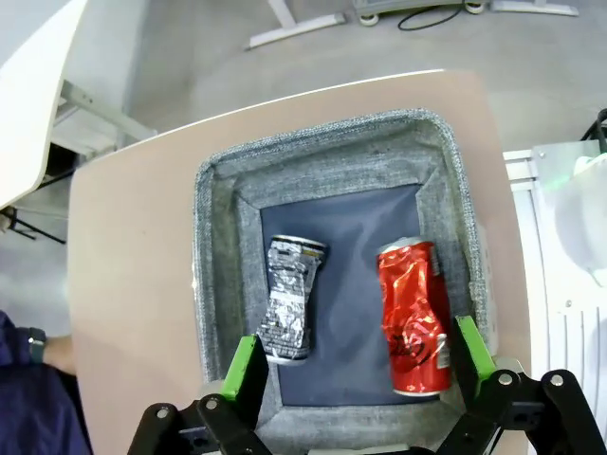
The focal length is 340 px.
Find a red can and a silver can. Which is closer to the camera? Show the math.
Red can: pixel (414, 318), depth ≈ 23.4 cm
Silver can: pixel (291, 299), depth ≈ 28.7 cm
Depths: 23.4 < 28.7
Closer to the camera: red can
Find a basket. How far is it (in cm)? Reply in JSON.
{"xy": [213, 285], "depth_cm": 30.1}
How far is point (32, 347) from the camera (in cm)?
41.1
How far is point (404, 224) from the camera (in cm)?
30.2
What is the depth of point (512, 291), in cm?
28.1
